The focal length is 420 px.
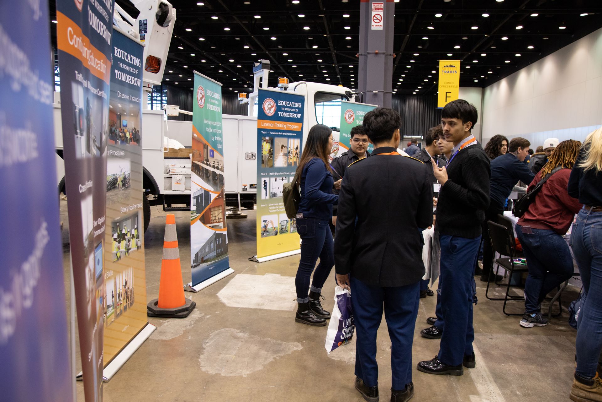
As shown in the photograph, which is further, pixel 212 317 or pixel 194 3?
pixel 194 3

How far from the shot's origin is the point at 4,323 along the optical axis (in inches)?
25.6

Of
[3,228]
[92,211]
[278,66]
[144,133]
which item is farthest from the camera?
[278,66]

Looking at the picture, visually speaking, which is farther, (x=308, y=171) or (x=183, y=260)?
(x=183, y=260)

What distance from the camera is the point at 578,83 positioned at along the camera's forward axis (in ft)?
41.0

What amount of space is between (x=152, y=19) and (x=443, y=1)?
9.27 m

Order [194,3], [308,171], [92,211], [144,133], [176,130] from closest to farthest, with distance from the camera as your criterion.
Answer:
1. [92,211]
2. [308,171]
3. [144,133]
4. [176,130]
5. [194,3]

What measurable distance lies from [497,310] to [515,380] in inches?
56.7

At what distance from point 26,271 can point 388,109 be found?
2125mm

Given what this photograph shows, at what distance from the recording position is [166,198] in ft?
21.5

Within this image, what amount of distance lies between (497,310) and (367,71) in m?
4.94

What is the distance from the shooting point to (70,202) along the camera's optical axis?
105 cm

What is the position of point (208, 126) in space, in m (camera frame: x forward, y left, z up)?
(4.70, 1.04, 0.83)

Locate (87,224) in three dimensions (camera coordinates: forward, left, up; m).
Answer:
(1.19, 0.60, -0.07)

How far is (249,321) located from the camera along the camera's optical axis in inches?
153

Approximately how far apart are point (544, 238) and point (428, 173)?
1914mm

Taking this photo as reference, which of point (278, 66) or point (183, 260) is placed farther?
point (278, 66)

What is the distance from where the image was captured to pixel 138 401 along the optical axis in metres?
2.57

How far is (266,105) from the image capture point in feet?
18.3

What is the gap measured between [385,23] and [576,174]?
18.2 ft

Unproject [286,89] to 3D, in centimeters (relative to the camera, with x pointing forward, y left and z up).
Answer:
(746, 25, 197)

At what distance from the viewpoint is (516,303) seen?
4.51 m

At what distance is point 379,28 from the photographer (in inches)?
292
